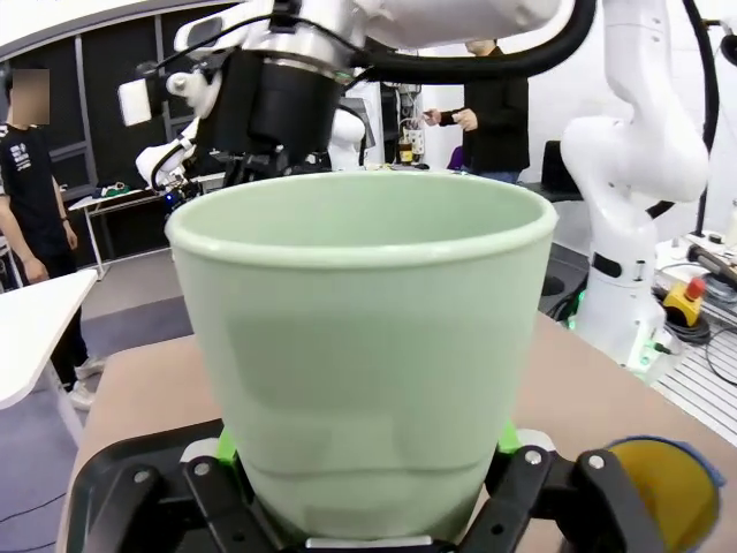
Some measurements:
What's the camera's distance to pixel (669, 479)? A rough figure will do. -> Roughly 0.17 m
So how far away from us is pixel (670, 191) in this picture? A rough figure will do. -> Roughly 0.45 m
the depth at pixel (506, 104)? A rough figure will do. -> Roughly 1.94 m
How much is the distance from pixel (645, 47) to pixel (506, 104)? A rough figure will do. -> Roughly 1.66 m
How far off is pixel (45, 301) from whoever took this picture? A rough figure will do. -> Roughly 0.76 m
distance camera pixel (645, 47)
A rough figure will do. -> Roughly 0.42 m
